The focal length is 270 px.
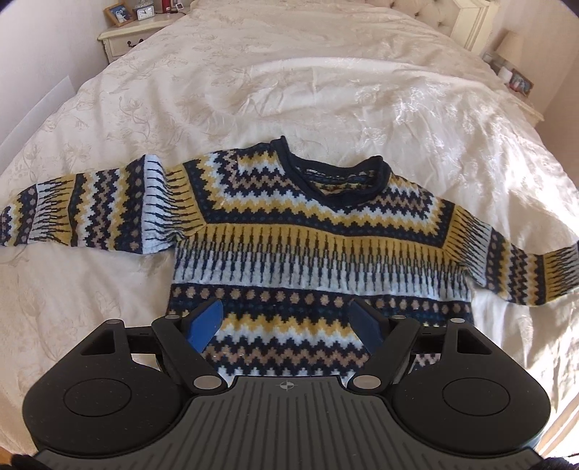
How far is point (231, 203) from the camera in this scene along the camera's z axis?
34.9 centimetres

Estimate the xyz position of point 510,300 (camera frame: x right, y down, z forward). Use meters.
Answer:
(0.363, 0.095, 0.312)

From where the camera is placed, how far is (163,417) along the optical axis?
4.6cm

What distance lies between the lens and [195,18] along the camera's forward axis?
732 millimetres

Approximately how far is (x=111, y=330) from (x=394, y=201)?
388mm

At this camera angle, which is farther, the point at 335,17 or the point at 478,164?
the point at 335,17

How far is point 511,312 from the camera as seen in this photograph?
31.0cm

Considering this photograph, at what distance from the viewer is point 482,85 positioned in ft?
2.433

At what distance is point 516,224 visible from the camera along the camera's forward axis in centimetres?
39.4

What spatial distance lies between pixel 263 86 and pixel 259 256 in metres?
0.385

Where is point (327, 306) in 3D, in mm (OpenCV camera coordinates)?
(47, 73, 296)

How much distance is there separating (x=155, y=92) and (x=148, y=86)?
1.80 inches

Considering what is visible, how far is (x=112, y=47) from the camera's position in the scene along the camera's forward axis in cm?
104.1

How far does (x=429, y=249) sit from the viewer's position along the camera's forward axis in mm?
349

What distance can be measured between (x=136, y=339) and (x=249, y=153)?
0.345 m

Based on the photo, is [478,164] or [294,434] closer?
[294,434]

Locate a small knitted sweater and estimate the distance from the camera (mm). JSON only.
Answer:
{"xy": [311, 249], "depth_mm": 330}

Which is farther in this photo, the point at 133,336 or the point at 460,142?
the point at 460,142
